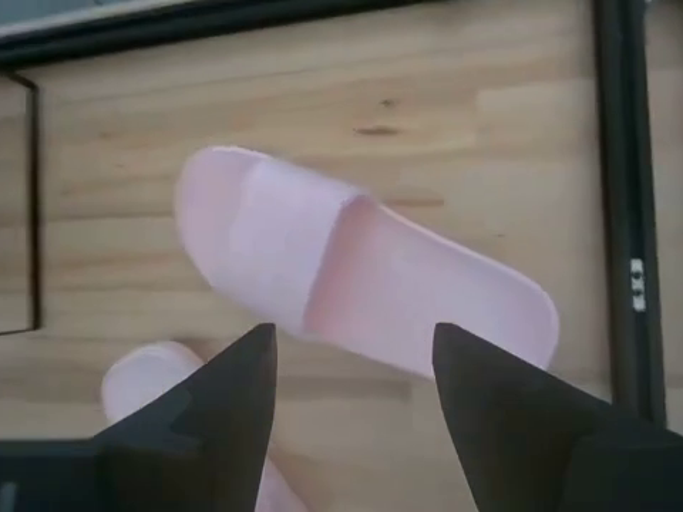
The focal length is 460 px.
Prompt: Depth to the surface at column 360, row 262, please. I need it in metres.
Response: 0.28 meters.

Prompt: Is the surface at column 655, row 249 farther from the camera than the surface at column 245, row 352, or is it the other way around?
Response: The surface at column 655, row 249.

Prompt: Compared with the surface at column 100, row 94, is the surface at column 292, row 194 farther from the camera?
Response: No.

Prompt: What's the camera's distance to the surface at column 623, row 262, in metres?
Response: 0.26 meters.

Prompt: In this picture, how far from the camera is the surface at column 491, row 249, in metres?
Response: 0.29 meters.

